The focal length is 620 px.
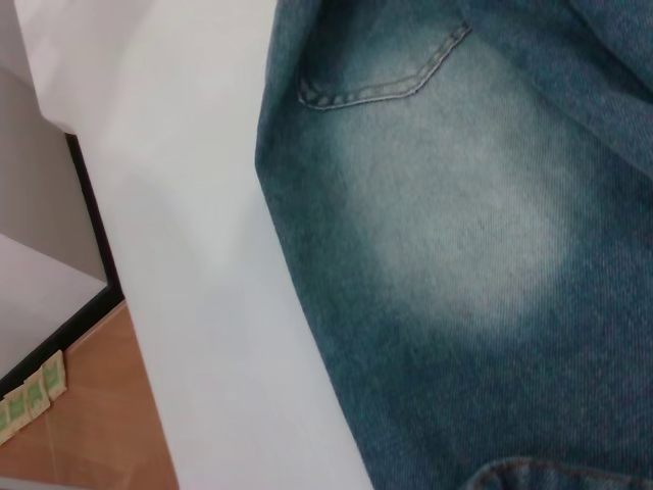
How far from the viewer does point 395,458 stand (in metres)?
0.223

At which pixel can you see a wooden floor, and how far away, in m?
[92, 407], 1.344 m

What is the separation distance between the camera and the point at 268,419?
258 mm

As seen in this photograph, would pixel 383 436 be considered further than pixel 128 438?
No

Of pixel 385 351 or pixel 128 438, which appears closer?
pixel 385 351

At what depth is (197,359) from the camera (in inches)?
11.45

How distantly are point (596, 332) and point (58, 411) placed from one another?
1411 mm

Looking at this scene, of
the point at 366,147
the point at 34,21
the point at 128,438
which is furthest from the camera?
the point at 128,438

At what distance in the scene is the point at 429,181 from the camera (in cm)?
27.0

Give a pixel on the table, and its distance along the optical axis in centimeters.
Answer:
(185, 255), 32.6 centimeters

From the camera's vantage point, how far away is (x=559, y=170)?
24.1 cm

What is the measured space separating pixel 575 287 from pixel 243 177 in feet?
0.593

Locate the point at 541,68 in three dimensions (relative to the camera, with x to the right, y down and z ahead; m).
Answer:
(0.083, -0.071, 0.249)

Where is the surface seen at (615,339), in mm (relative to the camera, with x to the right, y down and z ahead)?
(93, 31, 206)

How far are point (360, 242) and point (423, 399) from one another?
0.076 metres

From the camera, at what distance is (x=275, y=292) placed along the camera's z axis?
0.285 m

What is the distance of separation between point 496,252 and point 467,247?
1.2 centimetres

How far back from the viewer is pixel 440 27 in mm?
299

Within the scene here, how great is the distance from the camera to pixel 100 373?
1375mm
